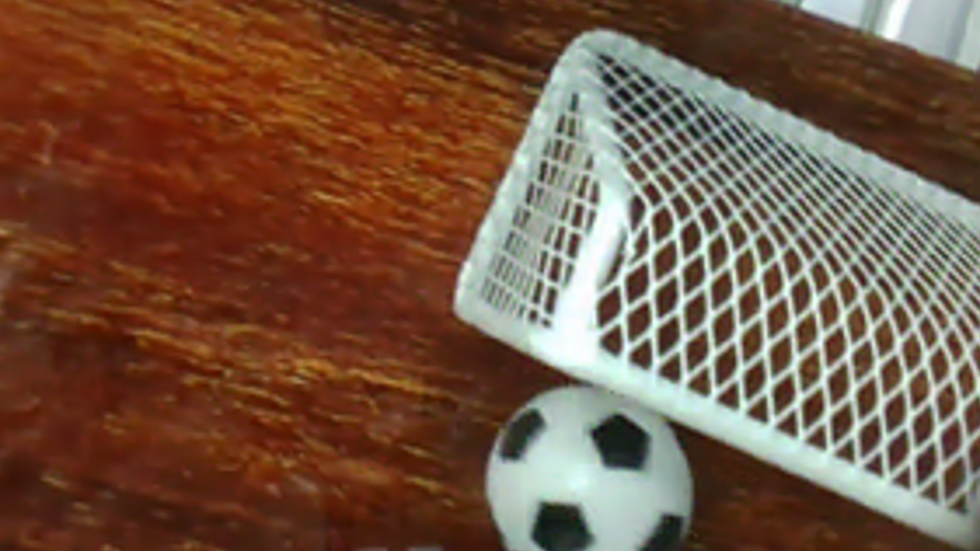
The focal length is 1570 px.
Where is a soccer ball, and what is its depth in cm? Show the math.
Position in the image: (591, 482)
Opposite edges: (496, 450), (684, 533)
Span in the image = sqrt((684 - 496)^2 + (533 - 450)^2) = 206 px
Actual span: about 3.4 cm
Distance from the camera = focal length * actual span / span in the image = 1570 * 3.4 / 206 = 25.9 cm
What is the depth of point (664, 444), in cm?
26.0
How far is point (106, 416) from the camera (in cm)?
27.5
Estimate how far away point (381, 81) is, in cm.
28.7
